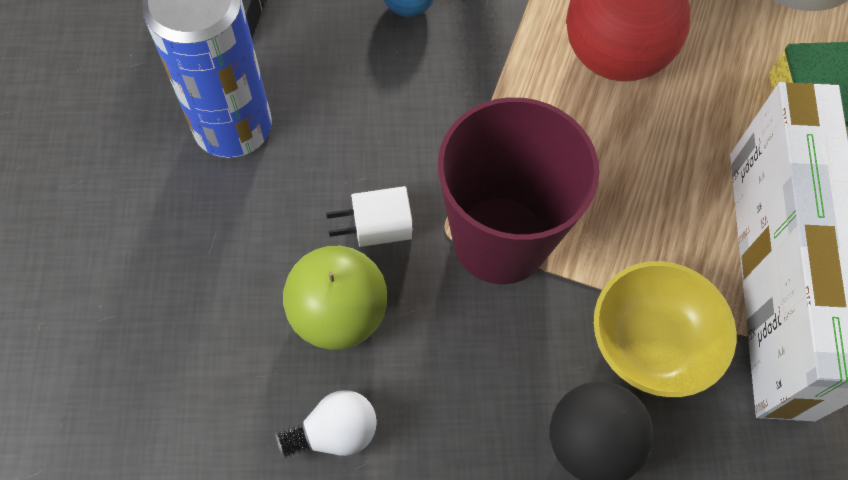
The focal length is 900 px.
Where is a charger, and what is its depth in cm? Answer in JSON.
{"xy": [378, 217], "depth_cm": 55.3}
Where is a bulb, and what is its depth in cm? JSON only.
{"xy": [332, 427], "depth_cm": 49.2}
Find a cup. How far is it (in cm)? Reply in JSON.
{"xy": [514, 185], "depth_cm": 56.9}
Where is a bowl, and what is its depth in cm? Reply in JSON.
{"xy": [665, 329], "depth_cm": 54.9}
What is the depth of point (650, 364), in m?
0.540
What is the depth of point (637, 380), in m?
0.524
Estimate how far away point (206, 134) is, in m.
0.567
